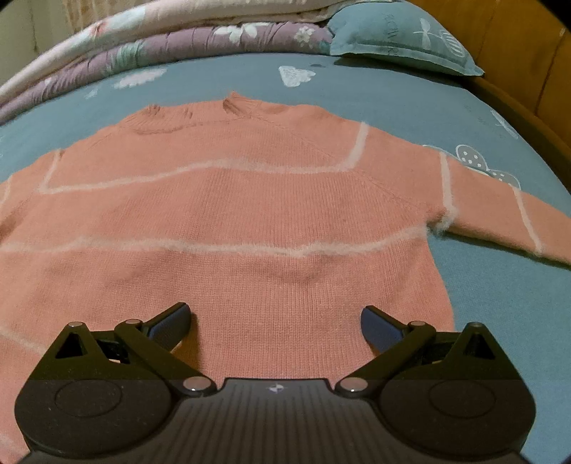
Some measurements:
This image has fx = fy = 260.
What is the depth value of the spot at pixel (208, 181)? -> 8.4 in
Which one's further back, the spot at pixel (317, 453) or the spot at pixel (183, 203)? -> The spot at pixel (183, 203)
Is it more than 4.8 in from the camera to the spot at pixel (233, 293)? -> Yes
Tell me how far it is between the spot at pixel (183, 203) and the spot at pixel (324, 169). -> 4.8 in
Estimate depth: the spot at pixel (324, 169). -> 8.9 in
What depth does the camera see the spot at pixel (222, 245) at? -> 6.8 in
